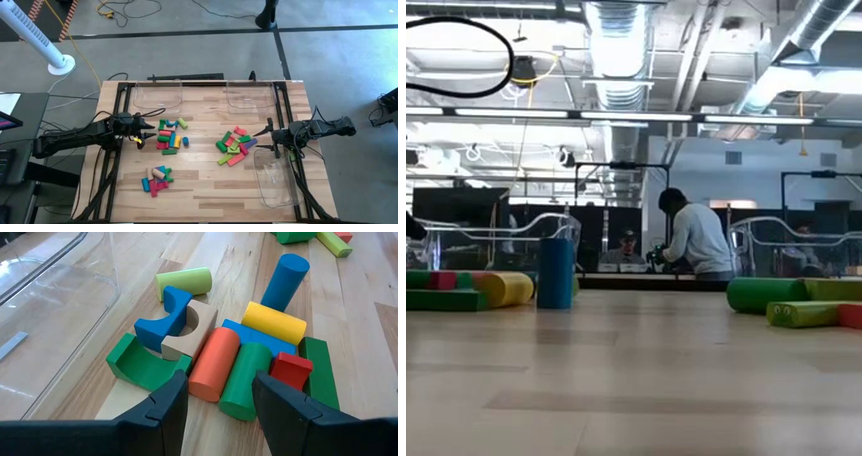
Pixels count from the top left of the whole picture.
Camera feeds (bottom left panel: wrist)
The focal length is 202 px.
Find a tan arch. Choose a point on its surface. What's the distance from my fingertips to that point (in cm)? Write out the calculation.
Where the fingertips would meet: at (219, 381), depth ~ 11.0 cm
Tan arch: at (189, 336), depth ~ 16.9 cm
Ahead = object depth - fingertip depth = 16.9 - 11.0 = 5.9 cm
Right of the fingertips ~ -1.9 cm
Down from the fingertips ~ -2.7 cm
Straight-line distance = sqrt(ahead**2 + right**2 + down**2) = sqrt(5.9**2 + (-1.9)**2 + (-2.7)**2) = 6.8 cm
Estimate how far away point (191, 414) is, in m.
0.160
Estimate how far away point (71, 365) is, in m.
0.171
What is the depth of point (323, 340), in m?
0.218
